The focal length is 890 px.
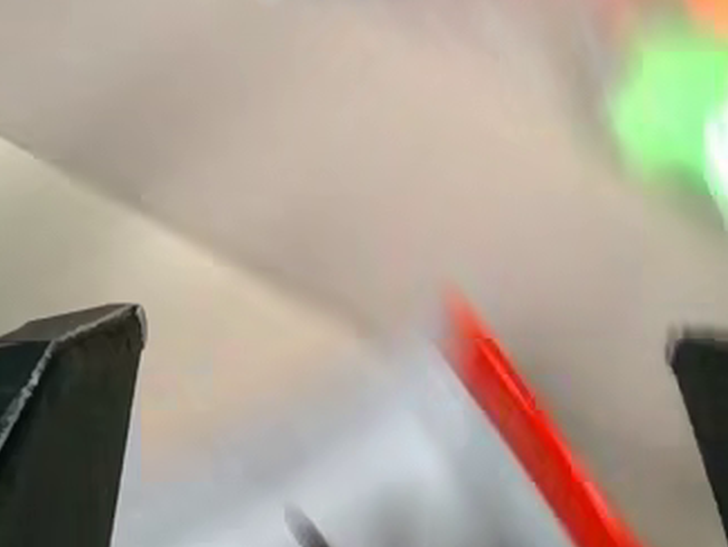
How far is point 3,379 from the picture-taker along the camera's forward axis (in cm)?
7.0

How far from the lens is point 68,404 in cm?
7.5

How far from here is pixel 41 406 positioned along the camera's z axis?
0.07 metres

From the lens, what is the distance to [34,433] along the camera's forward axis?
6.7cm

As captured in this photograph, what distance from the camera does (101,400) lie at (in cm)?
8.7
